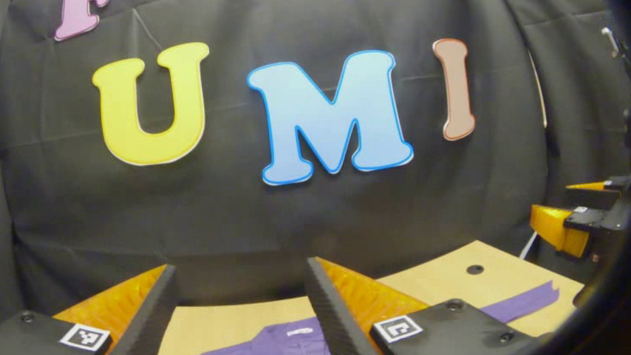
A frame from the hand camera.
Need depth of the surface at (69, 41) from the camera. The camera is 51.1 cm from the surface at (69, 41).
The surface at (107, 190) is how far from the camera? That's 58.2 cm.
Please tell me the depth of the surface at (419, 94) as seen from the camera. About 71.2 cm.
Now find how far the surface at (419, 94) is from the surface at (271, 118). 42.6 cm or so.
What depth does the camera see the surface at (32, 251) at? Close to 53.8 cm.
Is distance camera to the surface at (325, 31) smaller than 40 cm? no
